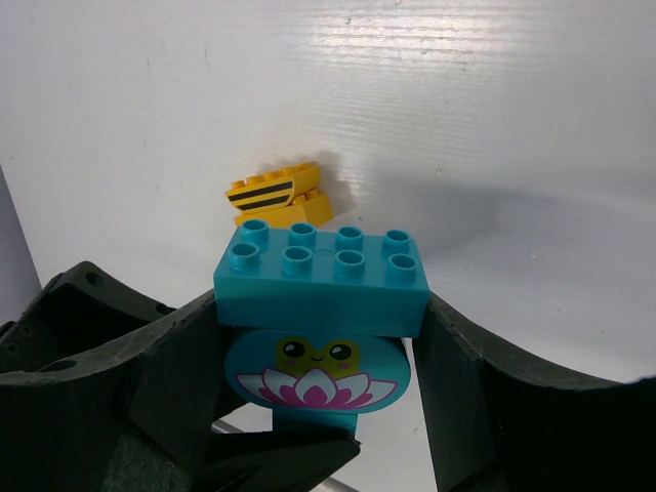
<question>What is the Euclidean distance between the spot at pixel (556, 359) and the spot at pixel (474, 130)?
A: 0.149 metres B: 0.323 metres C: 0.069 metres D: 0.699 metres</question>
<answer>A</answer>
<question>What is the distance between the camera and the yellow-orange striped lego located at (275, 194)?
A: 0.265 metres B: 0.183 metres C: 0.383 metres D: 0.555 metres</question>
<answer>A</answer>
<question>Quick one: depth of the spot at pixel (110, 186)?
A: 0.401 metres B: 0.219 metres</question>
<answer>A</answer>
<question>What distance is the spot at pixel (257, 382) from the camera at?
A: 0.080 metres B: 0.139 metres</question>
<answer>B</answer>
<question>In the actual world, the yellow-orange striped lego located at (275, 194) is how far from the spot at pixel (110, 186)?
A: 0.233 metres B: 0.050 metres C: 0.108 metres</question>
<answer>A</answer>
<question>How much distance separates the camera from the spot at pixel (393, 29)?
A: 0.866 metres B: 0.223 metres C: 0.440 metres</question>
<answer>B</answer>
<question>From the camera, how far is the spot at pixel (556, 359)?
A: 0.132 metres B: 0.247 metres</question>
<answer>B</answer>
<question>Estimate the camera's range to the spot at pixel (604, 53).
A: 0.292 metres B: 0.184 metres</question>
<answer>B</answer>
